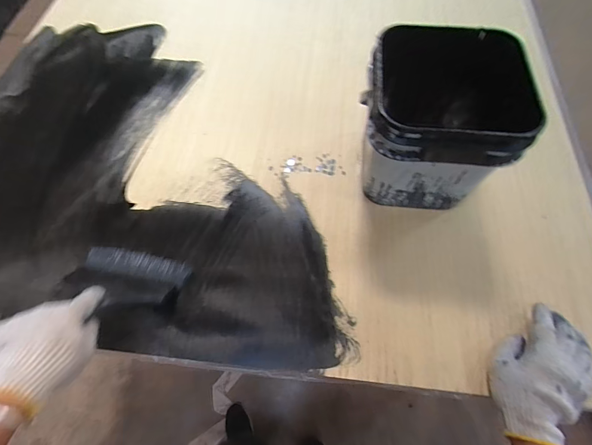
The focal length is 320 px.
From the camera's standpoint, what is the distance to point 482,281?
1.677 feet

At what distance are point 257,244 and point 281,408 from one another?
39.18 inches

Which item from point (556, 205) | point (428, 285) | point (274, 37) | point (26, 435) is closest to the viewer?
point (428, 285)

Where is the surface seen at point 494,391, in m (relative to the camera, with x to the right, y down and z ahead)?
(0.265, 0.226, 0.427)

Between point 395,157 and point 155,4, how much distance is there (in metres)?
0.811

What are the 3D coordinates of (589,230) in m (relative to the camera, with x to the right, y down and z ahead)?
(0.502, 0.014, 0.546)

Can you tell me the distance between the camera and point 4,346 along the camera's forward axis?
1.032 feet

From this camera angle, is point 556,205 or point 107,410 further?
point 107,410

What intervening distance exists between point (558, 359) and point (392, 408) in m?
0.978

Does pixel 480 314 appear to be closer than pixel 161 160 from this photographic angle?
Yes

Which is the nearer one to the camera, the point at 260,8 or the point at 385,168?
the point at 385,168

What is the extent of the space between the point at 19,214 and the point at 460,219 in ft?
2.513

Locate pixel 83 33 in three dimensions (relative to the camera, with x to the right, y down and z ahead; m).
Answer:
(-0.520, -0.462, 0.782)

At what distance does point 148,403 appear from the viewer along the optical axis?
4.051 ft

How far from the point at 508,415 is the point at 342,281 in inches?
10.56

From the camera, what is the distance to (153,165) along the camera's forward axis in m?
0.610

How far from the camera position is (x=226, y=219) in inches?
22.04

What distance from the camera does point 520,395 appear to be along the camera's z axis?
40.0cm

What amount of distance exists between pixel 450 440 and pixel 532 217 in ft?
3.213

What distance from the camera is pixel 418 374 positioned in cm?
45.1

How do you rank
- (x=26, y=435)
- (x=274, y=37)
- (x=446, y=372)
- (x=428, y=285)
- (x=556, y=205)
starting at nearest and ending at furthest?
(x=446, y=372)
(x=428, y=285)
(x=556, y=205)
(x=274, y=37)
(x=26, y=435)

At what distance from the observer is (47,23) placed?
0.805m

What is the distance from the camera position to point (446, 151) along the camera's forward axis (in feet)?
1.314
